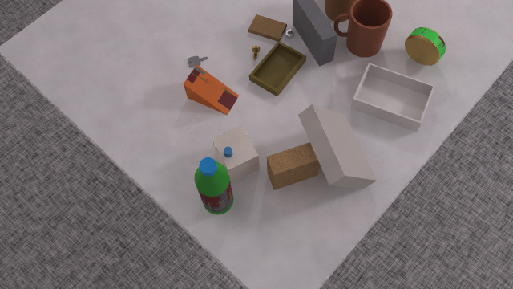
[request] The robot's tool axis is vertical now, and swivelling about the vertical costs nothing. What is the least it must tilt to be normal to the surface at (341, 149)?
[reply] around 48 deg
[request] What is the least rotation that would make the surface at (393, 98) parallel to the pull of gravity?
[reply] around 90 deg
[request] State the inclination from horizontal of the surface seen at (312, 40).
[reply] around 90 deg
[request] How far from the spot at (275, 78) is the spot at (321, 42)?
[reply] around 0.132 m
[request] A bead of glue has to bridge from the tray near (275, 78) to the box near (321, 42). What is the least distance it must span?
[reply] around 0.020 m
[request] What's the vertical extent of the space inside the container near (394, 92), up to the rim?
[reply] around 0.036 m
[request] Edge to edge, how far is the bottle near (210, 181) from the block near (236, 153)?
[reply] around 0.012 m
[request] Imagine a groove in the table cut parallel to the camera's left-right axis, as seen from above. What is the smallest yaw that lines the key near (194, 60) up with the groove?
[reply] around 17 deg
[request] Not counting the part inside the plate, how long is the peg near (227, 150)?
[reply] around 0.017 m
